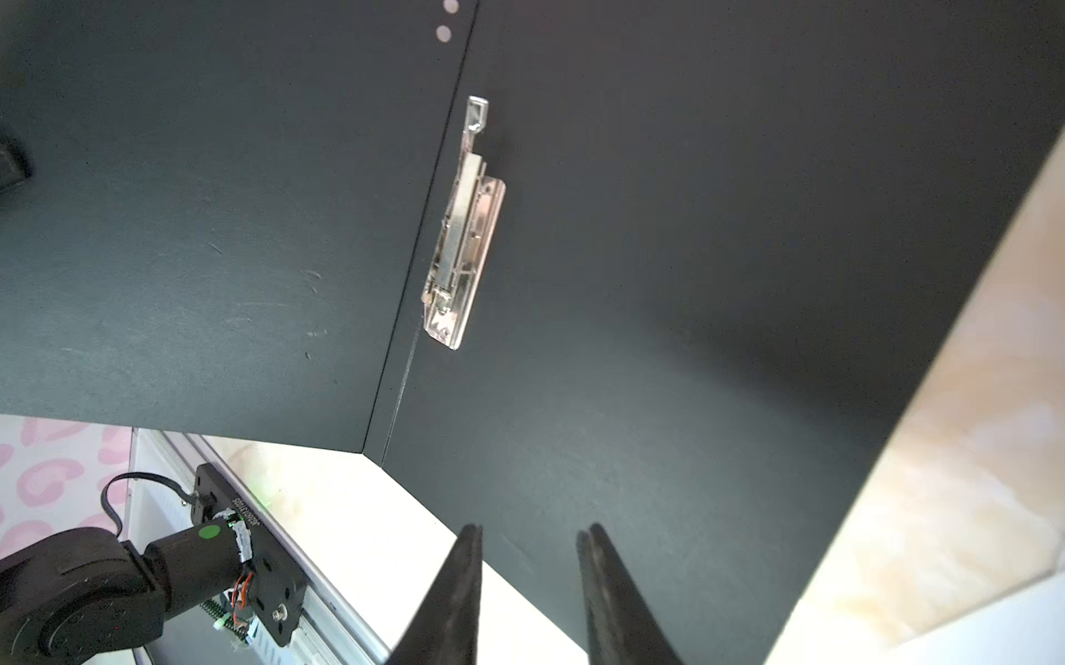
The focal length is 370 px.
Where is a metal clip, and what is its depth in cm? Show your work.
Location: (475, 201)
Edge pixels: (443, 218), (493, 229)
Size in pixels = sqrt((493 - 443)^2 + (229 - 218)^2) = 51 px
Physical size: about 3.0 cm
Depth = focal length * physical size / size in pixels = 370 * 3.0 / 51 = 21.8 cm
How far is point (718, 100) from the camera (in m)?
0.162
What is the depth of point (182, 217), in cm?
17.5
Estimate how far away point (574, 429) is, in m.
0.197
